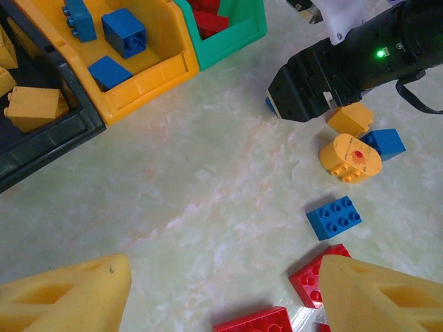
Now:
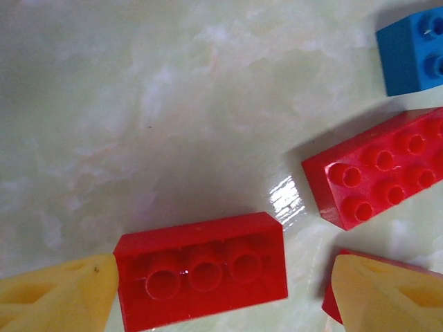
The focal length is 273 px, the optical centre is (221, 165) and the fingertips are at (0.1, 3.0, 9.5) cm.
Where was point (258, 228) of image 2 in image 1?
[276, 310]
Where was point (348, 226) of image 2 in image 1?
[316, 306]
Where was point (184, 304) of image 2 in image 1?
out of view
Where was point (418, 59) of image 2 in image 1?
[323, 225]
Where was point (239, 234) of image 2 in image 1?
[268, 315]
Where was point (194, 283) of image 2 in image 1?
out of view
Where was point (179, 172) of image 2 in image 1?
[233, 291]
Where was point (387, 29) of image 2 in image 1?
[309, 213]
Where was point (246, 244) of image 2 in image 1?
[272, 320]
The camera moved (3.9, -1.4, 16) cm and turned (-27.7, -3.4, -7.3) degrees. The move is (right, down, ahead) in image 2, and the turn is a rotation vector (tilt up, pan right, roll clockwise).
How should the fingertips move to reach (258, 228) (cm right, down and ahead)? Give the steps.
In image 1: (276, 310)
Lens distortion: too large to triangulate
Depth by eye: about 10.6 cm
Right of the camera = (x - centre x) * depth / focal length = (258 - 221) * 10.6 / 273 = 1.4 cm
Down from the camera = (y - centre y) * depth / focal length = (228 - 165) * 10.6 / 273 = 2.4 cm
From the fingertips = (right, down, depth) - fingertips = (1.4, 2.4, 10.6) - (0.1, 3.0, 9.5) = (1.3, -0.6, 1.1) cm
Between the fingers? maybe
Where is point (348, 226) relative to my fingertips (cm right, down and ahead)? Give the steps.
In image 1: (316, 306)
Lens distortion: too large to triangulate
Depth by eye: about 11.7 cm
Right of the camera = (x - centre x) * depth / focal length = (348 - 221) * 11.7 / 273 = 5.4 cm
Down from the camera = (y - centre y) * depth / focal length = (226 - 165) * 11.7 / 273 = 2.6 cm
From the fingertips = (right, down, depth) - fingertips = (5.4, 2.6, 11.7) - (0.1, 3.0, 9.5) = (5.3, -0.4, 2.2) cm
Between the fingers? no
